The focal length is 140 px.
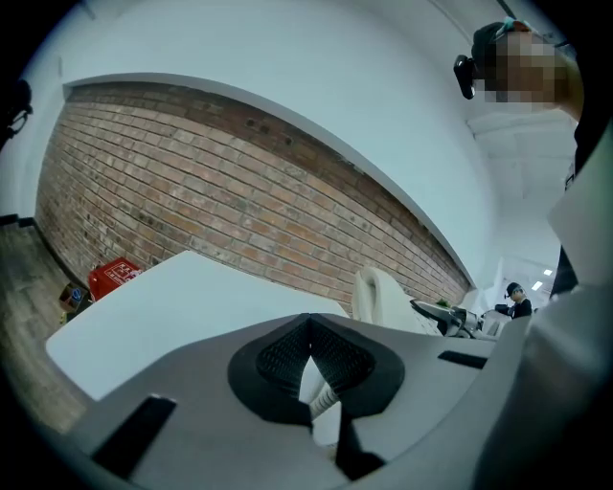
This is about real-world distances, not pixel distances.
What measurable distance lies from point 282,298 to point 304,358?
508 mm

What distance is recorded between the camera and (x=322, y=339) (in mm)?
90

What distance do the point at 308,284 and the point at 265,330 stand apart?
25.40 inches

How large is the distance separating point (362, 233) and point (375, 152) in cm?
39.3

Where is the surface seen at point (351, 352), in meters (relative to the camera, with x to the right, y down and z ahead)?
(0.024, 0.059, 0.067)

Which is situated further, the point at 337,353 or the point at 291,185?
the point at 291,185

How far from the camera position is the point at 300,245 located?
0.658m

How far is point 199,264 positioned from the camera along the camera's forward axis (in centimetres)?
49.1

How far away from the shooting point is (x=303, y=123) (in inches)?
18.30

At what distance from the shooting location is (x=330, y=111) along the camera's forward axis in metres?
0.437

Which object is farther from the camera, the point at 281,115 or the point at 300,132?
the point at 300,132

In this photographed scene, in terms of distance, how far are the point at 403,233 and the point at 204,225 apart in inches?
42.45

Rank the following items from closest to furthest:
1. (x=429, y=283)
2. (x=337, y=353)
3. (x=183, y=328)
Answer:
(x=337, y=353) → (x=183, y=328) → (x=429, y=283)

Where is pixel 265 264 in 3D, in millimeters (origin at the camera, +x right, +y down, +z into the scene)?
(-187, 90, 633)

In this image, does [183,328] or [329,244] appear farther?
[329,244]

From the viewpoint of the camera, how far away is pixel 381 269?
82.1 cm

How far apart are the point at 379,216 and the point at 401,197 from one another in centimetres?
15.5

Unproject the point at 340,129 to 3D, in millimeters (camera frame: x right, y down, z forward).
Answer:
(128, -444, 463)

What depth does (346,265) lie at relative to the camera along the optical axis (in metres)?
0.745

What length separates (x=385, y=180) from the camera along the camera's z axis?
595mm

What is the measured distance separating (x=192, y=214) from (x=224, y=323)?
466mm

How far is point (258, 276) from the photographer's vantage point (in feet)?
2.077

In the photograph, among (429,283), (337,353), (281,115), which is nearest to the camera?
(337,353)
